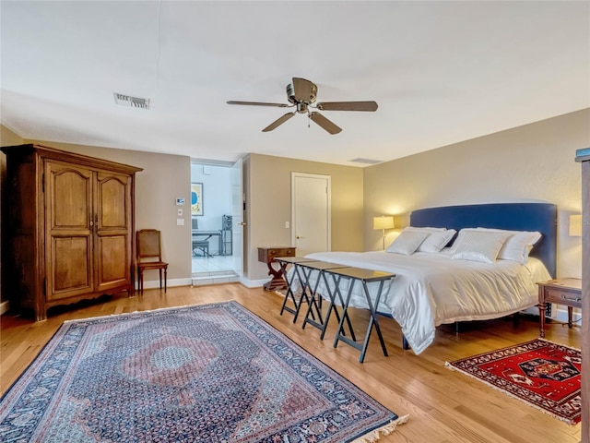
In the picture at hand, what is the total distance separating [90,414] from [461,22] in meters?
3.19

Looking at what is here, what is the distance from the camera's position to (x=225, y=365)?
7.67 feet

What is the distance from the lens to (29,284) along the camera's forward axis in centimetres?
350

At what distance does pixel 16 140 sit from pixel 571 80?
6263 mm

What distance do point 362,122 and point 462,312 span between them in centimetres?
229

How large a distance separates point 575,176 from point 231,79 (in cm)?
372

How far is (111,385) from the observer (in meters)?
2.04

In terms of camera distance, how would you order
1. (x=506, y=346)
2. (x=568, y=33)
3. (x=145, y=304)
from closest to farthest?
(x=568, y=33), (x=506, y=346), (x=145, y=304)

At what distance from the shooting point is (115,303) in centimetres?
425

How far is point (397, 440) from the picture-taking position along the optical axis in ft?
5.08

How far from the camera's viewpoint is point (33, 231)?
344cm

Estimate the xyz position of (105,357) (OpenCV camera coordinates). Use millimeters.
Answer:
(-1546, 1110, 2473)

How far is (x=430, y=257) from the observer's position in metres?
3.82

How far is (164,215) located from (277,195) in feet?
6.60

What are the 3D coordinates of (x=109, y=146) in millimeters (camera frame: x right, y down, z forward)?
(-2914, -1179, 4754)

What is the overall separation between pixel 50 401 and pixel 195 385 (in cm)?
86

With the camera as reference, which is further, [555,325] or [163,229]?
[163,229]

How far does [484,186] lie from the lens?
13.7 ft

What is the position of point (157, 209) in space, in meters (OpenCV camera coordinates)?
(-2.38, -0.21, 5.23)

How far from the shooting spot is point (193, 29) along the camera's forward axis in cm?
191

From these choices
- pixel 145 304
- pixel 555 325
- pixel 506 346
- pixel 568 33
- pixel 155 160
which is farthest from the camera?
pixel 155 160

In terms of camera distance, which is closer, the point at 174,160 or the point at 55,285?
the point at 55,285

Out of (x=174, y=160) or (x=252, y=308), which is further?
(x=174, y=160)
